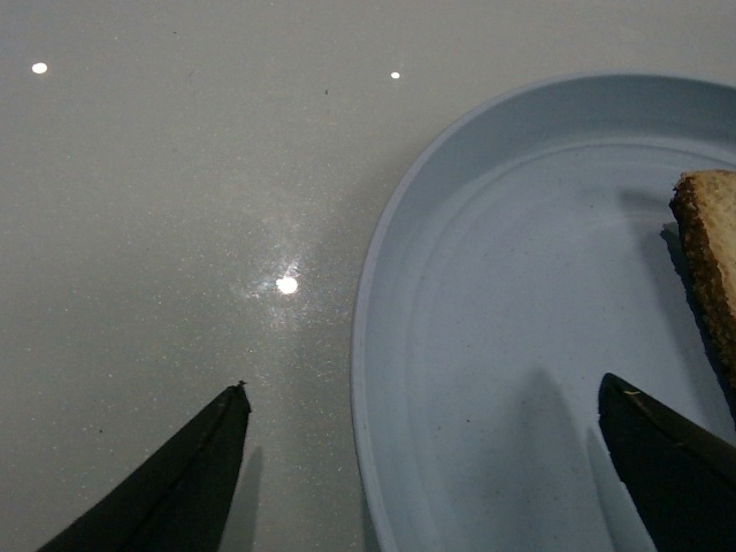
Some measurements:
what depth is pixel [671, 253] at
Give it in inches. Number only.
5.7
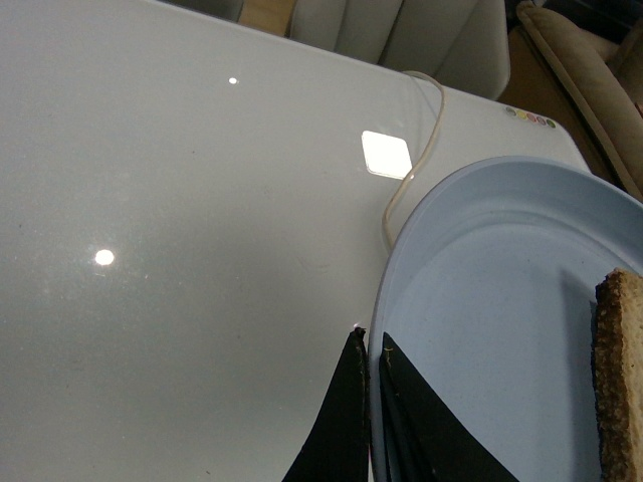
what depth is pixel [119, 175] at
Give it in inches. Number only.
15.5
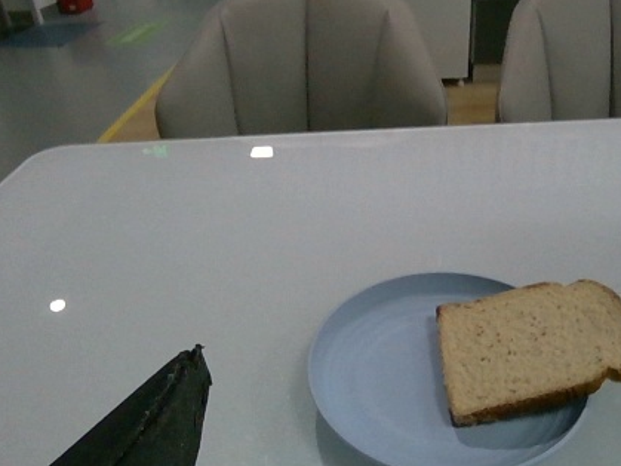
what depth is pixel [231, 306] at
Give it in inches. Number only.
21.0
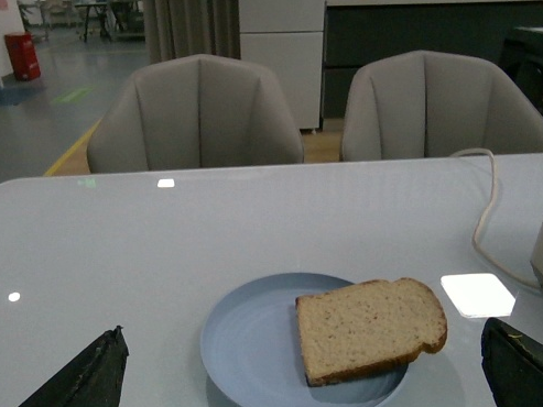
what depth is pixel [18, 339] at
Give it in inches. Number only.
17.6
